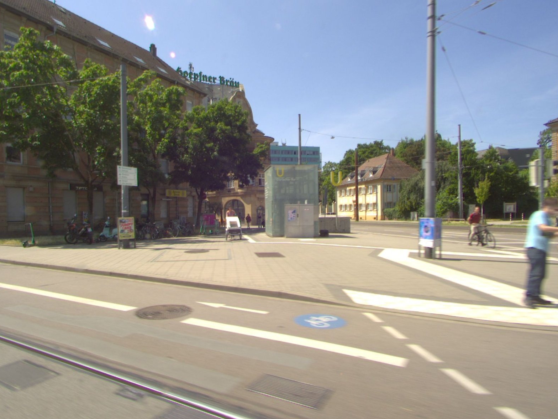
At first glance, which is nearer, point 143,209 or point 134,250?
point 134,250

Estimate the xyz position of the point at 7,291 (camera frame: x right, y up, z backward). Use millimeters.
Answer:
(-5664, -1637, -6909)

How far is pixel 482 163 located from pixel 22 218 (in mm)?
53765

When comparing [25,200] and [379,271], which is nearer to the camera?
[379,271]

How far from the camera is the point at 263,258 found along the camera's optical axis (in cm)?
1088

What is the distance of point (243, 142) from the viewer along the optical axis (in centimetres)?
2959

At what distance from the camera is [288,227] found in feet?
64.2

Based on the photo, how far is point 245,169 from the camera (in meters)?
33.0

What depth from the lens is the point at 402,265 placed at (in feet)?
33.1

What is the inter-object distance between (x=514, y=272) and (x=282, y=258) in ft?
20.2

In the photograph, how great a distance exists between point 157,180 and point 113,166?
4.58 m

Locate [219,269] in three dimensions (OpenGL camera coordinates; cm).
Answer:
(-158, -151, -912)

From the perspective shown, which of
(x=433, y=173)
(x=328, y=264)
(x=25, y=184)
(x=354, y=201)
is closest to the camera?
(x=328, y=264)

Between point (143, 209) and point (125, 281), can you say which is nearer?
point (125, 281)

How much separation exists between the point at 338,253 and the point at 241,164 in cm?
2320

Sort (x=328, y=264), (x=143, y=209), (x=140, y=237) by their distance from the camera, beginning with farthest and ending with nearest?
(x=143, y=209), (x=140, y=237), (x=328, y=264)

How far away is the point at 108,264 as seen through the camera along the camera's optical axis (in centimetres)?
1004

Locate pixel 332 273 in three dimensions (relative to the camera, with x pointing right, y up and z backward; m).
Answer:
(1.30, -1.51, -8.64)

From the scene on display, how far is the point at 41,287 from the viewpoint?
725 cm

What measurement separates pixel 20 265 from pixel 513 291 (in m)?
13.3

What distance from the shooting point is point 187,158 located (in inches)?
1140

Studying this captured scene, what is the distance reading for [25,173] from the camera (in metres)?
24.2

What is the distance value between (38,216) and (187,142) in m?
13.0
